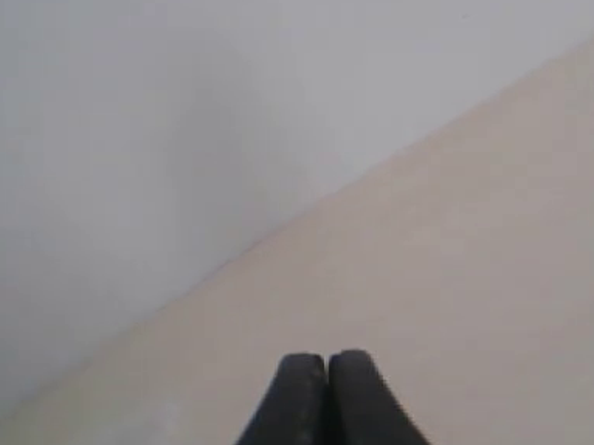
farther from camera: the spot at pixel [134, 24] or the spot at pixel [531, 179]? spot at pixel [134, 24]
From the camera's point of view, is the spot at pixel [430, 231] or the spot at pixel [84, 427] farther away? spot at pixel [84, 427]
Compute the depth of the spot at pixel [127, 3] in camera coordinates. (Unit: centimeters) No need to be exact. 64
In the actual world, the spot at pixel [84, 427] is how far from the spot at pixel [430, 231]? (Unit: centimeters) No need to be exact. 34
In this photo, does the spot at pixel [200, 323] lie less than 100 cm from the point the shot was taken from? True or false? True
